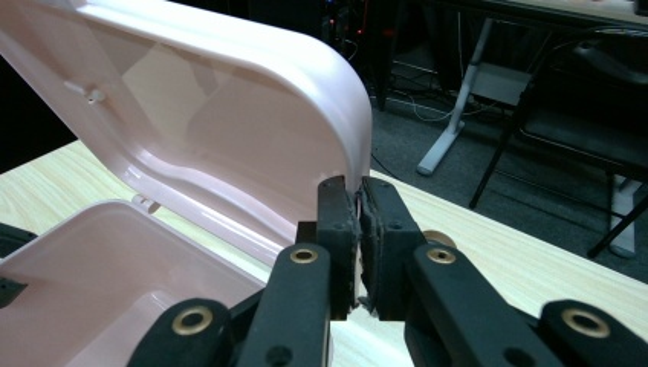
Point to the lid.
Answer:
[230,98]

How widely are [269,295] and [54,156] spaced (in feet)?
1.944

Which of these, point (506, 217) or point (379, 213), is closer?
point (379, 213)

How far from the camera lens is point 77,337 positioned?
0.282 meters

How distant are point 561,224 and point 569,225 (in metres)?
0.028

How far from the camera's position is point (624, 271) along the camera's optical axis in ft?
3.681

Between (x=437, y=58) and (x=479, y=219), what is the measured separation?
5.690ft

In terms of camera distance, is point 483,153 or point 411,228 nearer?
point 411,228

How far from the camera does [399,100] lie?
1.969m

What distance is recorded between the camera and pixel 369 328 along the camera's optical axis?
0.322 m

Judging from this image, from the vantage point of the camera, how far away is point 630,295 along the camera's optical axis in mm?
358

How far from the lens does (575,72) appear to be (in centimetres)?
90.1

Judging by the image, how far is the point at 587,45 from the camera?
82.6 centimetres

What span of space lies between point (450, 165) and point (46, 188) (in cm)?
144.7

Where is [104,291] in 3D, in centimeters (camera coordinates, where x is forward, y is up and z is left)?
(28.9, -9.4, 19.1)

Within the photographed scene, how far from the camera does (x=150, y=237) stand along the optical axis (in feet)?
0.883

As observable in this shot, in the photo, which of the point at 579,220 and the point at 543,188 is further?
the point at 543,188

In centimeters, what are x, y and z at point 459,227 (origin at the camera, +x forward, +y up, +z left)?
(42.2, -5.5, -17.4)
